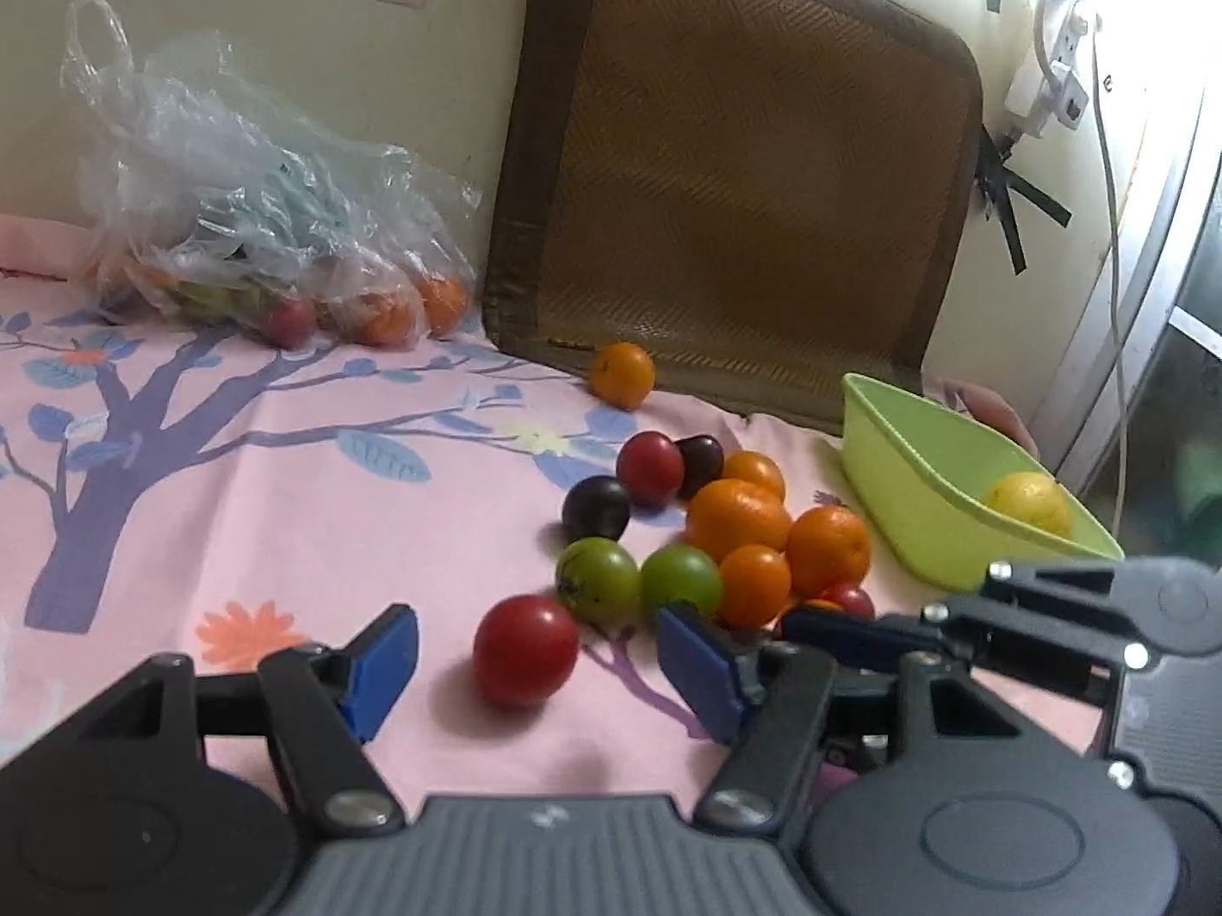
Between the pink cloth and the yellow fruit at (1029, 499), the greater distance from the camera belongs to the yellow fruit.
Between the brown mat and the green tray, the greater distance from the camera belongs to the brown mat.
The breadth of the red fruit at (524, 648) is about 0.027 m.
The distance from the camera to the red fruit at (524, 648) comes out to 0.153 m.
